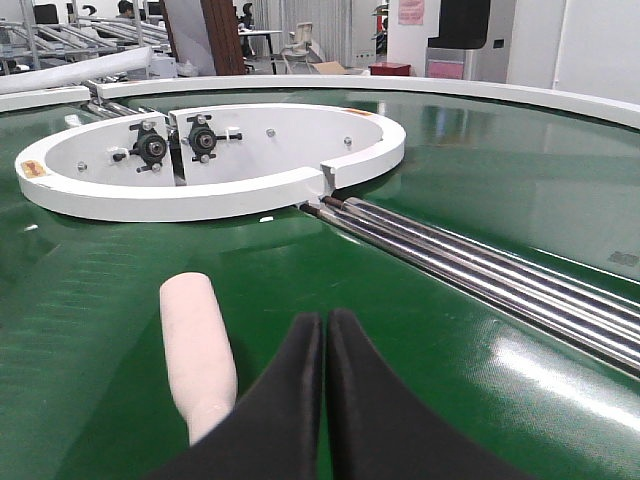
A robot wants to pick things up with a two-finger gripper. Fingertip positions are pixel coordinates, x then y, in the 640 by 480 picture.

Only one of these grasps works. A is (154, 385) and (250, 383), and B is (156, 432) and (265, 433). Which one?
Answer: A

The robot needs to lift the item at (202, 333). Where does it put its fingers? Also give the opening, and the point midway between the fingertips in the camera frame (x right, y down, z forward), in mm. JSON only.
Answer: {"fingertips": [[151, 382], [246, 360]], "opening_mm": 61, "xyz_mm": [-79, 98, 322]}

